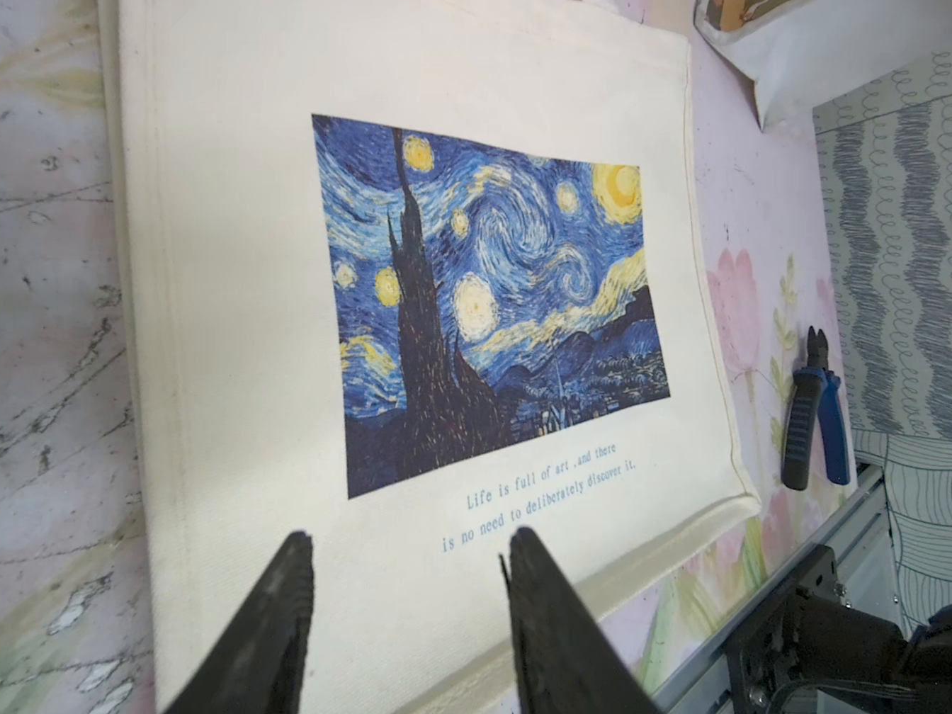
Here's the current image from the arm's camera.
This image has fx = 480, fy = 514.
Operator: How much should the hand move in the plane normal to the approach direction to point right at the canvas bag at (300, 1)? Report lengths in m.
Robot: 0.045 m to the left; 0.098 m up
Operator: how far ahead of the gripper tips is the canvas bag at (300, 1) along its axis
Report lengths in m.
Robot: about 0.162 m
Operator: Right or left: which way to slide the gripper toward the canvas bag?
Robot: left
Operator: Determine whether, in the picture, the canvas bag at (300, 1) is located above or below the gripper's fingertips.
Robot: above
